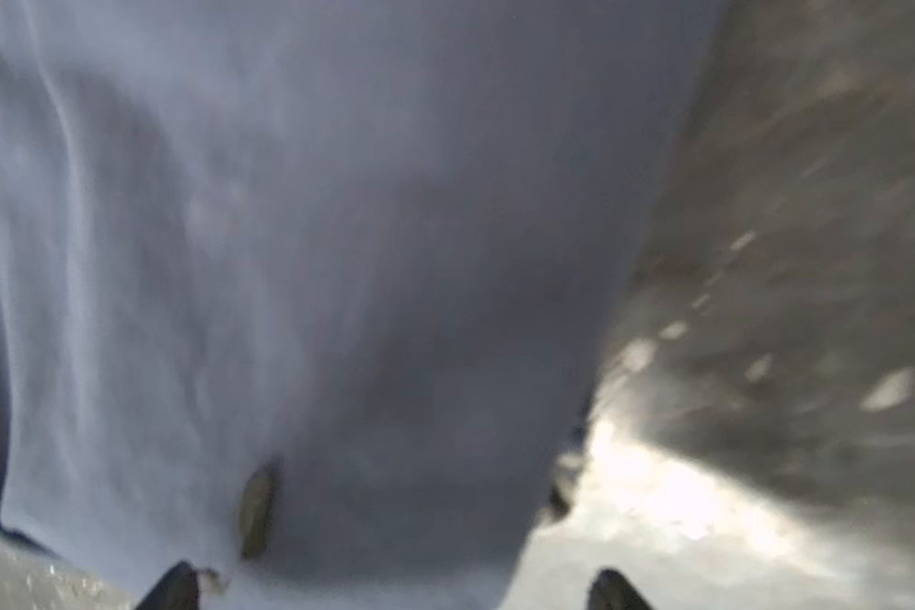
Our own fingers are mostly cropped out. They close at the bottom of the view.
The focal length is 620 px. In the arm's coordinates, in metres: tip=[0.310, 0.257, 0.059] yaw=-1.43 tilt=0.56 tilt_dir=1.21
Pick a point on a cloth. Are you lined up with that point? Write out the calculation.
Cloth: pixel (227, 2)
Going straight down, the gripper lands at: (498, 449)
Error right in the picture ≈ -0.043 m
Error up in the picture ≈ 0.085 m
Picture right, in the arm's axes = (cos(yaw), sin(yaw)) = (cos(-1.43), sin(-1.43)) = (0.140, -0.990)
Picture up, in the arm's axes = (-sin(yaw), cos(yaw)) = (0.990, 0.140)
Move = error right × picture right + error up × picture up = -0.043 × (0.140, -0.990) + 0.085 × (0.990, 0.140) = (0.078, 0.054) m
Goal = tip + move = (0.310, 0.257) + (0.078, 0.054) = (0.388, 0.311) m
Length of the move = √(0.078² + 0.054²) = 0.095 m
Lined up (within 0.02 m)? 0.095 ≥ 0.02, so no
